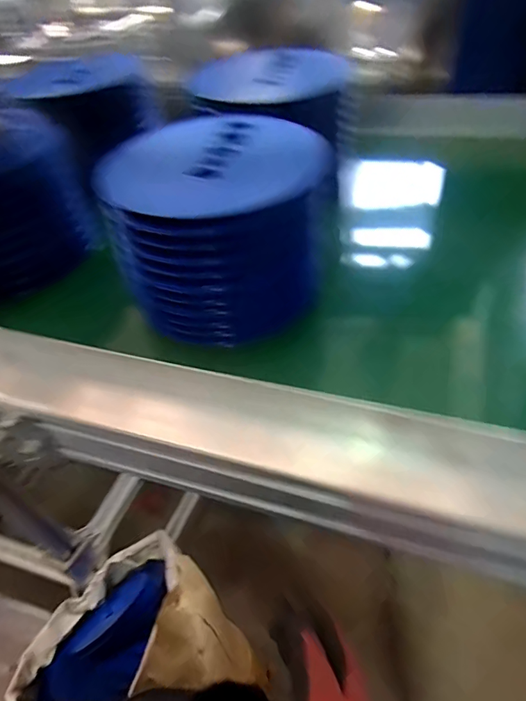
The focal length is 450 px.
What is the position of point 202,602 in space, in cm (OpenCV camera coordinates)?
(-11.8, 49.4, 87.0)

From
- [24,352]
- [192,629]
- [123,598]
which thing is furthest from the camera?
[123,598]

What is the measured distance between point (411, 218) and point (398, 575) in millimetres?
999

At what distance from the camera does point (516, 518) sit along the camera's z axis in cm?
27.0

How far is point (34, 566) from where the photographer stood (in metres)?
1.134

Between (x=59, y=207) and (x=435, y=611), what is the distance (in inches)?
53.46

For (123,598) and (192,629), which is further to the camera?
(123,598)

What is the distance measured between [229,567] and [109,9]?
6.626 feet

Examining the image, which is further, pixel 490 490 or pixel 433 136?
pixel 433 136

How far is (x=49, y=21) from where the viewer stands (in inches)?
65.02

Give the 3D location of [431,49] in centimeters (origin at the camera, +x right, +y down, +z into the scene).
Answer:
(33.0, -58.8, 88.3)

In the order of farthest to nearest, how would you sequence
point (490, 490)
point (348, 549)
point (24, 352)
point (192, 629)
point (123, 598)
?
point (348, 549), point (123, 598), point (192, 629), point (24, 352), point (490, 490)

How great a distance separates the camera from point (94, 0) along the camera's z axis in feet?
5.379

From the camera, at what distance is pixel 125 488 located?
969 millimetres

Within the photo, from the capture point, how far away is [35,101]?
50.6cm

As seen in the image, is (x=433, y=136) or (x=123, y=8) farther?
(x=123, y=8)

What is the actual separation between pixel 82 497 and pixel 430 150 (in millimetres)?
1544

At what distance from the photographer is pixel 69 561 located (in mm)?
819

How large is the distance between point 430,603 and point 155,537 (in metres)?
0.823

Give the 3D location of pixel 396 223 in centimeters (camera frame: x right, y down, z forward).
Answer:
(31.8, -30.1, 106.5)

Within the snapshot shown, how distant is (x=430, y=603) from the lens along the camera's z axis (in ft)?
4.057

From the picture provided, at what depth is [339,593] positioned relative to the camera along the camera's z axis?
1.294 m

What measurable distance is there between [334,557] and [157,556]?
655mm
